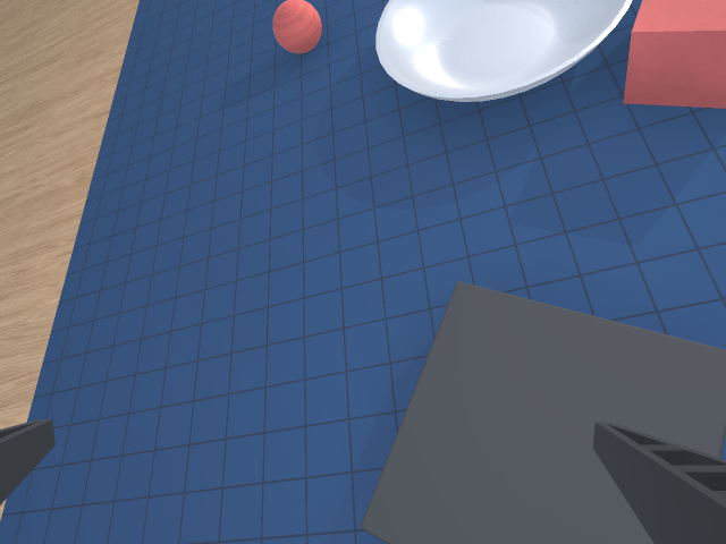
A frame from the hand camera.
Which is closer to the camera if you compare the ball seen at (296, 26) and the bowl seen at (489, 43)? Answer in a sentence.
The nearer one is the bowl.
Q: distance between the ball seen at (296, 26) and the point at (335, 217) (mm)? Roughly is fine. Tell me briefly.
Estimated: 170 mm.
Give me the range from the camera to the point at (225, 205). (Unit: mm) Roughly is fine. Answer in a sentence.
It's roughly 354 mm from the lens.
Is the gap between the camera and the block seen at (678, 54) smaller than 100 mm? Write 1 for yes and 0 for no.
0
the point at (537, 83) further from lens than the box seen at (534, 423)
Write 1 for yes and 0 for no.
1
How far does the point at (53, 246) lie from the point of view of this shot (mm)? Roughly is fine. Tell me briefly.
Looks like 1547 mm.
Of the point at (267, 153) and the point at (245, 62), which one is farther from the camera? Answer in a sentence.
The point at (245, 62) lies farther out.
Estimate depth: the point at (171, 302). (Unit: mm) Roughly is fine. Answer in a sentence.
It's 331 mm away.
